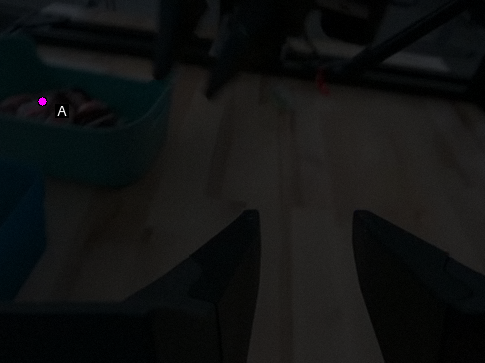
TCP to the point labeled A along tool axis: 26.1 centimeters
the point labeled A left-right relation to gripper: left
